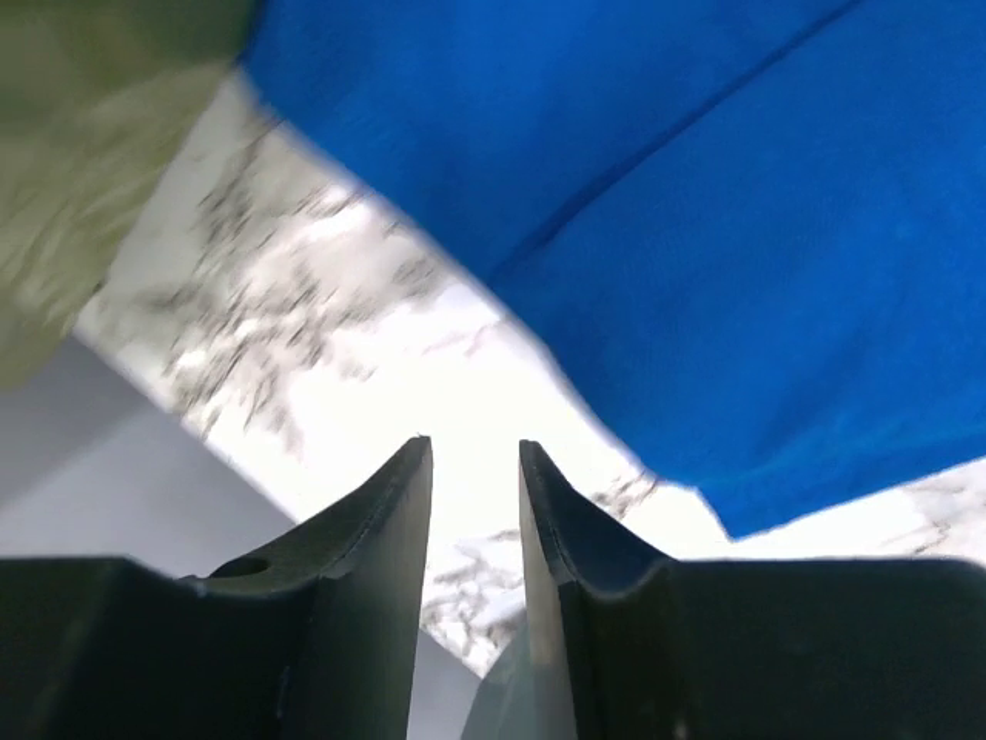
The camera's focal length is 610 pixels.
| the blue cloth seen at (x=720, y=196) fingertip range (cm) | 8.4 |
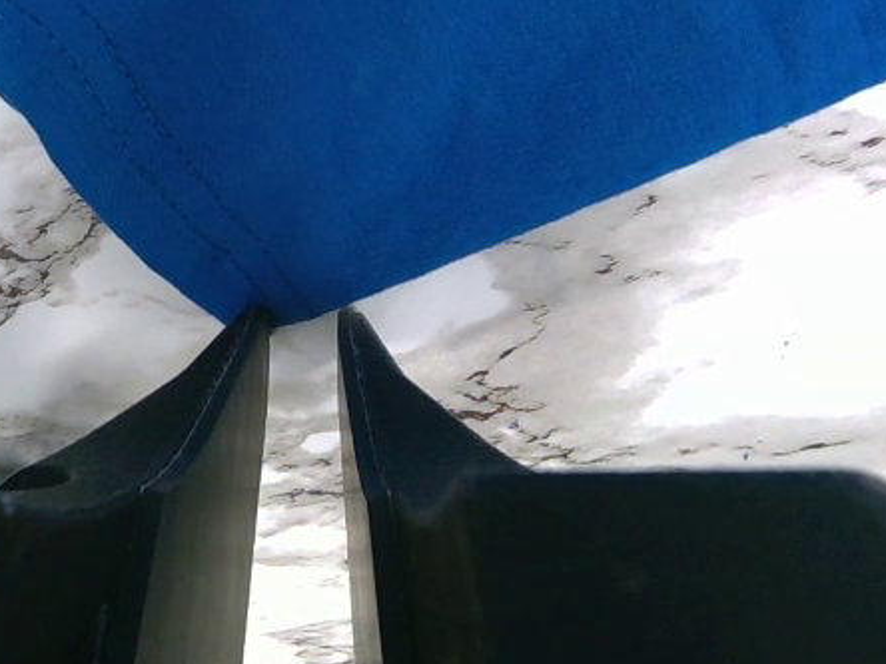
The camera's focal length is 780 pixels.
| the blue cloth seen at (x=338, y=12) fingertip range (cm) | 6.2 |
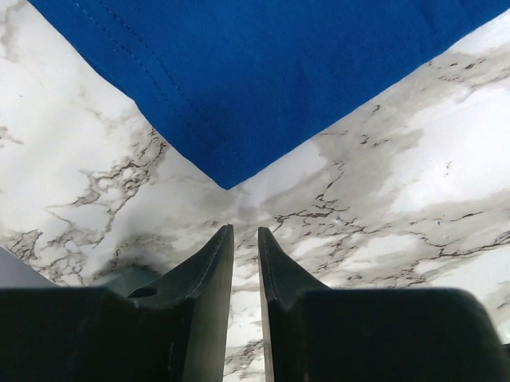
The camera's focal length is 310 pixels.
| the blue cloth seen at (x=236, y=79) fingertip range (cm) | 6.9 |
